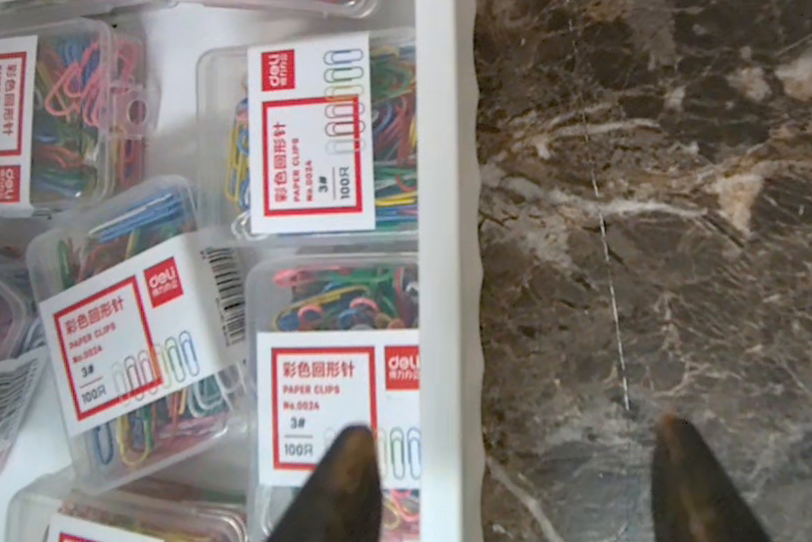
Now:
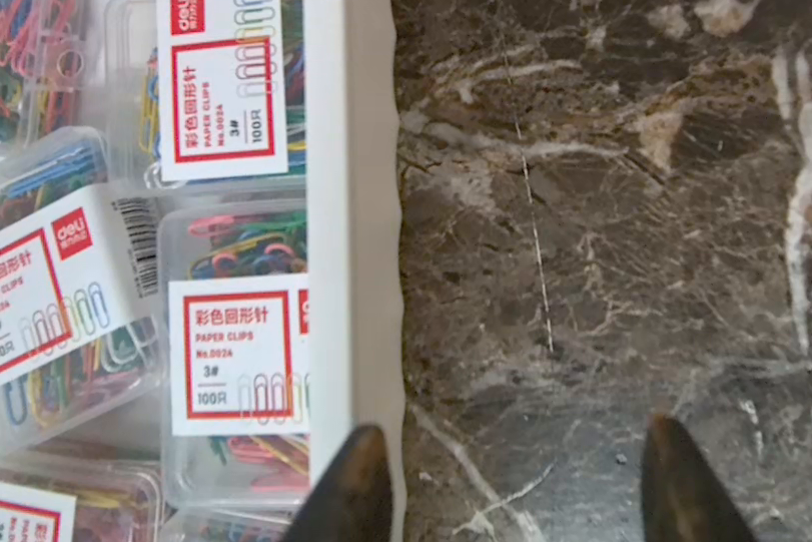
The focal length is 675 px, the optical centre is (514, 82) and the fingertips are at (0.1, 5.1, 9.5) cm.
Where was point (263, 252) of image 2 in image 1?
[348, 306]
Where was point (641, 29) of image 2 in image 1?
[720, 91]
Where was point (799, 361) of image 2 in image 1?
out of view
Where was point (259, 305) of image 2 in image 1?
[346, 359]
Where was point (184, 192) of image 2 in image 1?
[270, 243]
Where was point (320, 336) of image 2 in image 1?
[430, 397]
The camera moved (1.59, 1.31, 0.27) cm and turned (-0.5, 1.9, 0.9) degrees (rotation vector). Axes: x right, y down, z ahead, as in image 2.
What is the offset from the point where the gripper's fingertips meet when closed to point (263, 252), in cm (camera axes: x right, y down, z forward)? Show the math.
In image 1: (348, 306)
Lens distortion: small
With the camera's turn undone = (348, 306) rotated by (0.5, -1.9, -0.9) degrees = (328, 304)
Disparity in x = 328 - 263 = 65 px
Pixels from centre = 328 - 514 = -186 px
Depth = (focal length * move right - pixels from centre * move ahead) / disparity = (675 * 1.59 - (-186) * 0.27) / 65 = (1073.25 - (-50.22)) / 65 = 1123.47 / 65 = 17.3 cm
Right of the camera ~ -6.4 cm
Down from the camera ~ 4.1 cm
From the fingertips = (right, down, depth) - fingertips = (-6.4, 4.1, 17.3) - (0.1, 5.1, 9.5) = (-6.5, -1.0, 7.8) cm
Between the fingers? no
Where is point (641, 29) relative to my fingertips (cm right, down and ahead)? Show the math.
In image 1: (720, 91)
Lens distortion: small
With the camera's turn undone = (720, 91) rotated by (0.5, -1.9, -0.9) degrees = (696, 82)
Disparity in x = 696 - 641 = 55 px
Pixels from centre = 696 - 514 = 182 px
Depth = (focal length * move right - pixels from centre * move ahead) / disparity = (675 * 1.59 - 182 * 0.27) / 55 = (1073.25 - 49.14) / 55 = 1024.11 / 55 = 18.6 cm
Right of the camera ~ 3.5 cm
Down from the camera ~ -1.3 cm
From the fingertips = (right, down, depth) - fingertips = (3.5, -1.3, 18.6) - (0.1, 5.1, 9.5) = (3.4, -6.4, 9.1) cm
Between the fingers? no
